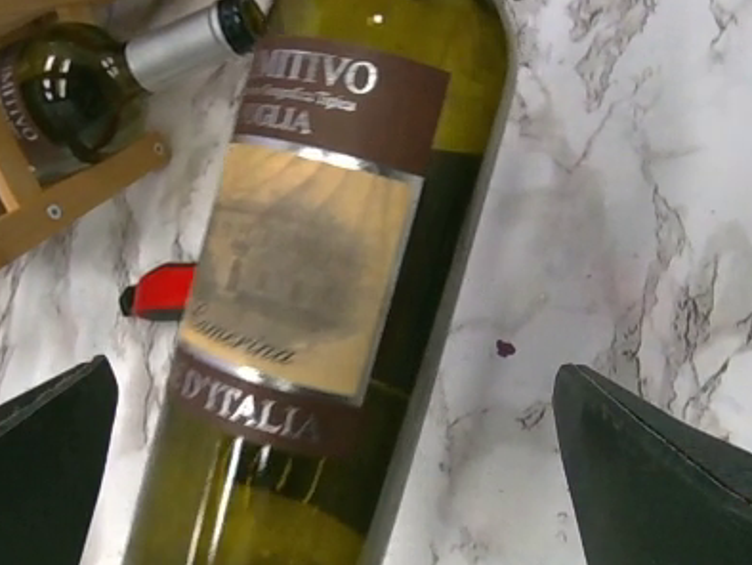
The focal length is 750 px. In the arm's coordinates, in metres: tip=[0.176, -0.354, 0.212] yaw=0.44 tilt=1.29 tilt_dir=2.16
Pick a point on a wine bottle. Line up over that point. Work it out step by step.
Wine bottle: pixel (375, 92)
Where the gripper would land: (573, 487)
Gap right in the image: about 0.005 m, after correcting for the viewing angle (in raw pixels, the point is left of the landing spot)
Gap up in the image: about 0.073 m
Image right, in the arm's axes = (cos(yaw), sin(yaw)) = (cos(0.44), sin(0.44)) = (0.905, 0.426)
Image up, in the arm's axes = (-sin(yaw), cos(yaw)) = (-0.426, 0.905)
Move = gap right * image right + gap up * image up = 0.005 * (0.905, 0.426) + 0.073 * (-0.426, 0.905) = (-0.027, 0.068) m
Goal = tip + move = (0.176, -0.354) + (-0.027, 0.068) = (0.149, -0.286) m
Length of the move = sqrt((-0.027)^2 + 0.068^2) = 0.073 m
Lined up before moving (within 0.02 m)? 0.073 >= 0.02, so no
